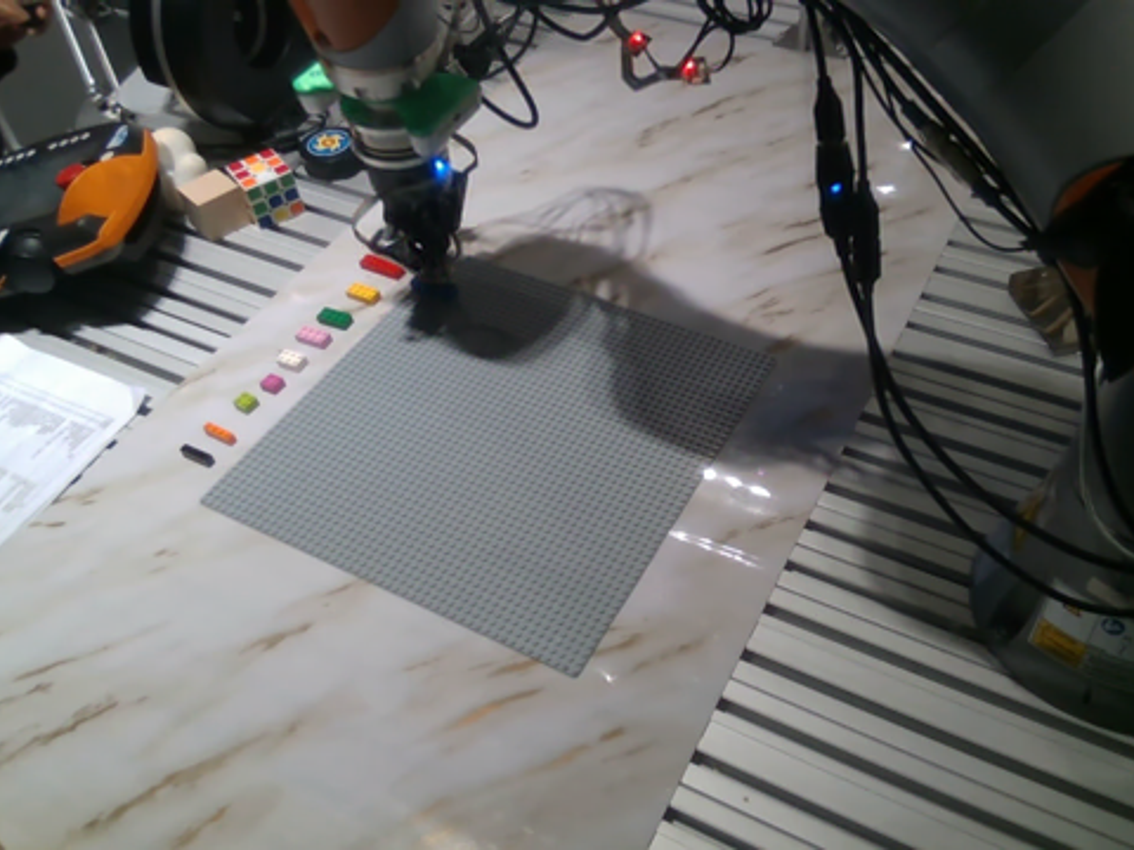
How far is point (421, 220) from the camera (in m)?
1.021
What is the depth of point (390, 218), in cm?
101.2
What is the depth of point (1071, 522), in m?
0.699
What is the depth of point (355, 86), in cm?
87.3
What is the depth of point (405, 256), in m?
1.031
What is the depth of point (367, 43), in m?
0.833
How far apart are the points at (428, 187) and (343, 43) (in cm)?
17.3
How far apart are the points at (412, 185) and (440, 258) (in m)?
0.135
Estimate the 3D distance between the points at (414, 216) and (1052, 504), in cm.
62.4
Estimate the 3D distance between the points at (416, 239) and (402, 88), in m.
0.199
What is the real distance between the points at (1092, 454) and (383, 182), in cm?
63.7
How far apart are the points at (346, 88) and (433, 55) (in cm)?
7.6
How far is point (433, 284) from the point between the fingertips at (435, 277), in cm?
1.3
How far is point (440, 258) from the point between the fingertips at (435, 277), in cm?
2.7
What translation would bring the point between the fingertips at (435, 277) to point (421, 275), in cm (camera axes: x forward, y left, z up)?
-2.6, 0.9, -0.1
